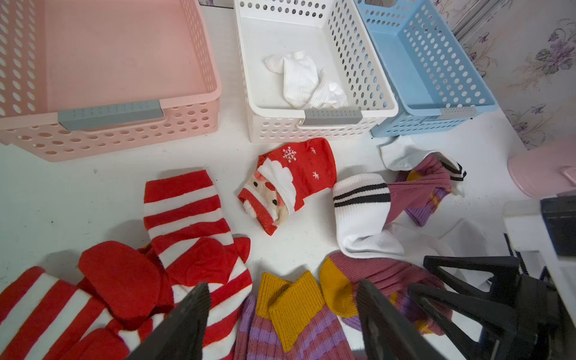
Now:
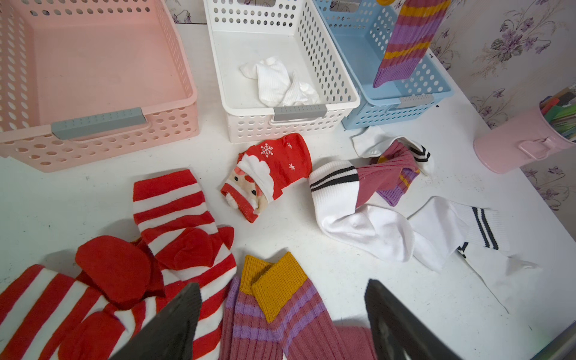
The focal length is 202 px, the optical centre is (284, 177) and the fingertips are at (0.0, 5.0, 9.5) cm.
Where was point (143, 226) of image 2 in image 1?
[153, 232]
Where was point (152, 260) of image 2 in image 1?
[162, 273]
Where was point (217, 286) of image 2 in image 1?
[231, 306]
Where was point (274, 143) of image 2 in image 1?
[297, 147]
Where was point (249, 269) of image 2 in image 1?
[266, 289]
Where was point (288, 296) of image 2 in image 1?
[306, 321]
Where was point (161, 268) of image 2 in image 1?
[172, 284]
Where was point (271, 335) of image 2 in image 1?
out of view
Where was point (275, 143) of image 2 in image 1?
[298, 147]
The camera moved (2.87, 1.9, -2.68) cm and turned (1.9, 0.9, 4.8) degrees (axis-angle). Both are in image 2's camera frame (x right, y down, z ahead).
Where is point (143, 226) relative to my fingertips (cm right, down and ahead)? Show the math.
Same point in image 1: (153, 232)
Lens distortion: small
With the camera's turn undone = (153, 232) rotated by (-1.9, -0.9, -4.8) degrees = (152, 251)
Parallax in y = 251 - 226 = 25 px
Pixels from centre = 251 - 177 = 74 px
Depth = (focal length * move down - pixels from centre * move ahead) / parallax = (202 * 1.9 - 74 * (-2.68)) / 25 = (383.8 - (-198.32)) / 25 = 582.12 / 25 = 23.3 cm
Right of the camera: about -16.3 cm
Down from the camera: about 5.3 cm
Offset = (right, down, depth) - fingertips = (-16.3, 5.3, 23.3) - (0.0, 5.0, 9.5) = (-16.3, 0.3, 13.8) cm
Between the fingers? no
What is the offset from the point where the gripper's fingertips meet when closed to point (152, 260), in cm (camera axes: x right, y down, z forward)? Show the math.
Same point in image 1: (162, 273)
Lens distortion: small
With the camera's turn undone = (162, 273) rotated by (-1.9, -0.9, -4.8) degrees = (164, 293)
Parallax in y = 293 - 260 = 33 px
Pixels from centre = 293 - 177 = 116 px
Depth = (focal length * move down - pixels from centre * move ahead) / parallax = (202 * 1.9 - 116 * (-2.68)) / 33 = (383.8 - (-310.88)) / 33 = 694.68 / 33 = 21.1 cm
Right of the camera: about -13.8 cm
Down from the camera: about 8.2 cm
Offset = (right, down, depth) - fingertips = (-13.8, 8.2, 21.1) - (0.0, 5.0, 9.5) = (-13.8, 3.2, 11.6) cm
Between the fingers? no
